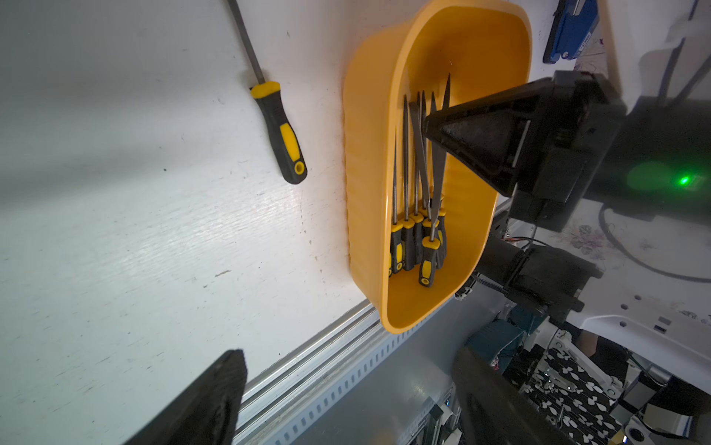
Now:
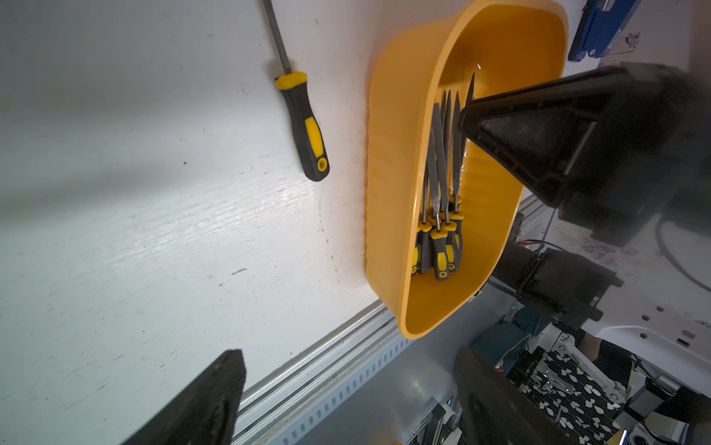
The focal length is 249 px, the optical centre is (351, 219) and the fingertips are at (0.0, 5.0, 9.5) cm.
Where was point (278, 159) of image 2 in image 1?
[256, 164]
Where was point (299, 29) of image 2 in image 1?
[272, 41]
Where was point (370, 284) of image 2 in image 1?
[355, 283]
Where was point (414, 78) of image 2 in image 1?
[379, 83]
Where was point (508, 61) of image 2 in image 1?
[479, 64]
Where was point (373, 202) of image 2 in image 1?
[353, 201]
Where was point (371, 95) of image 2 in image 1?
[345, 101]
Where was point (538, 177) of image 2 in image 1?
[492, 171]
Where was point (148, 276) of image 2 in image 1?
[132, 279]
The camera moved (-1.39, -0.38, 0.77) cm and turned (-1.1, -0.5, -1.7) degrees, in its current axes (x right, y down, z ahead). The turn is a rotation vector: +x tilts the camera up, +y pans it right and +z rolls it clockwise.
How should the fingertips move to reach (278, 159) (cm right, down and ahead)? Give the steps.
Same point in image 1: (256, 164)
Lens distortion: small
Corrected for the turn = (256, 164) rotated by (1.1, 0.5, 1.7) degrees = (260, 156)
Disparity in x = 260 - 278 = -18 px
Pixels from centre = 260 - 351 = -91 px
Depth = (focal length · move right - pixels from centre · move ahead) / disparity = (249 · (-1.39) - (-91) · 0.77) / (-18) = (-346.11 - (-70.07)) / (-18) = -276.04 / (-18) = 15.3 cm
Right of the camera ≈ -4.5 cm
Down from the camera ≈ -3.4 cm
Offset = (right, down, depth) - fingertips = (-4.5, -3.4, 15.3) - (0.0, 5.0, 9.5) = (-4.5, -8.4, 5.8) cm
Between the fingers? no
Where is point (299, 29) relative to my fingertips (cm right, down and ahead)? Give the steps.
Same point in image 1: (272, 41)
Lens distortion: small
Corrected for the turn = (272, 41) rotated by (1.1, 0.5, 1.7) degrees = (279, 32)
Disparity in x = 279 - 299 = -20 px
Pixels from centre = 279 - 351 = -72 px
Depth = (focal length · move right - pixels from centre · move ahead) / disparity = (249 · (-1.39) - (-72) · 0.77) / (-20) = (-346.11 - (-55.44)) / (-20) = -290.67 / (-20) = 14.5 cm
Right of the camera ≈ -3.0 cm
Down from the camera ≈ -10.3 cm
Offset = (right, down, depth) - fingertips = (-3.0, -10.3, 14.5) - (0.0, 5.0, 9.5) = (-3.0, -15.3, 5.0) cm
Between the fingers? no
